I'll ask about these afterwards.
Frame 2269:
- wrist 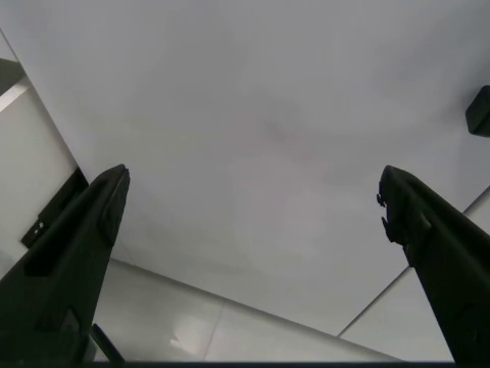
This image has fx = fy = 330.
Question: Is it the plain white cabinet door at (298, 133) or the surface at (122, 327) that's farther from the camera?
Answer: the surface at (122, 327)

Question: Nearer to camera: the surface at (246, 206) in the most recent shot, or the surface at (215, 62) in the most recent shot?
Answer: the surface at (215, 62) in the most recent shot

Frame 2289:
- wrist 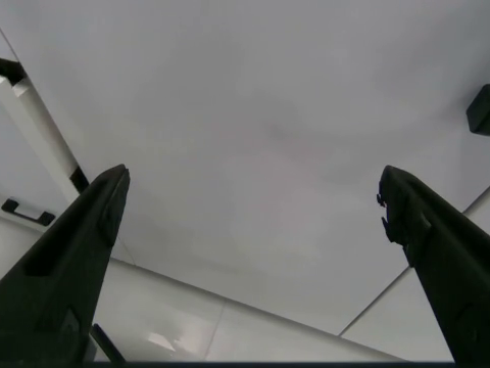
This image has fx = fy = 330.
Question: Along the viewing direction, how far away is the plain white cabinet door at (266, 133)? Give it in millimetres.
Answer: approximately 266 mm

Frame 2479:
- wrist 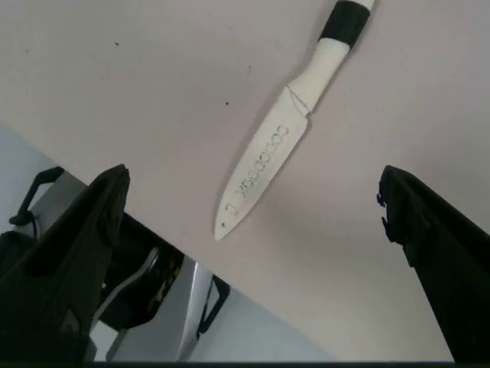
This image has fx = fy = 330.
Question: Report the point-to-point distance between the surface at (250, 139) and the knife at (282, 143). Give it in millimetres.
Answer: approximately 23 mm

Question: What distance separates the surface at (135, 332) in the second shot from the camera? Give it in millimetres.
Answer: approximately 639 mm

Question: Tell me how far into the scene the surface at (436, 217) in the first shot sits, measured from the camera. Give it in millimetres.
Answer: approximately 95 mm

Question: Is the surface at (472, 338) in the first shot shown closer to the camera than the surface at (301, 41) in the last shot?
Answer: yes

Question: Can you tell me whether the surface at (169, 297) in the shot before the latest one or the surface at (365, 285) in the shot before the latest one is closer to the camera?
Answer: the surface at (365, 285) in the shot before the latest one

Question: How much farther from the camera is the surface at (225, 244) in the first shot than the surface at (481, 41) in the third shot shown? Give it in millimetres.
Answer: 217 mm

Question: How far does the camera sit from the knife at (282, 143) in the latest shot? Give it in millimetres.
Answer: approximately 231 mm

